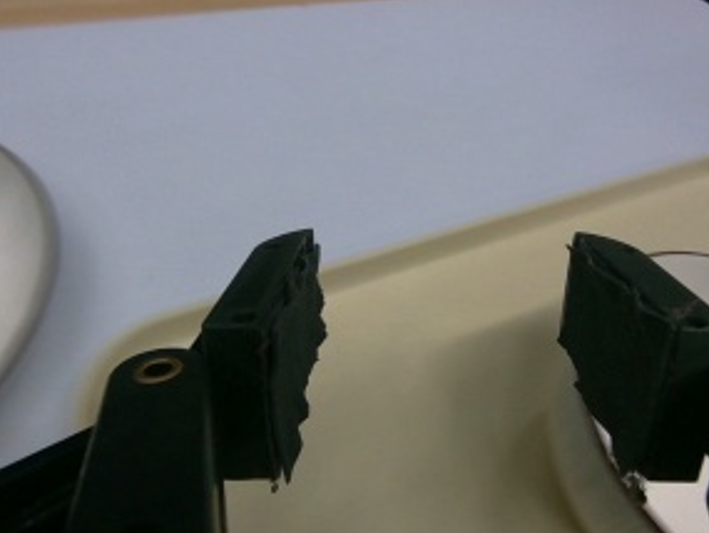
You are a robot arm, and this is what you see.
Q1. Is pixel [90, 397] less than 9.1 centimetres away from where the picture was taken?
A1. no

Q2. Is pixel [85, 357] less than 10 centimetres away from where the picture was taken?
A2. no

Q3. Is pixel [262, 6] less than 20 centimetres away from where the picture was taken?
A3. no

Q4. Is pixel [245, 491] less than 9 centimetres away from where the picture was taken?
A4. no

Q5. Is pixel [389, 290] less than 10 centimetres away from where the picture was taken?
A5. no

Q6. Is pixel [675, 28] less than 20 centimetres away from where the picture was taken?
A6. no

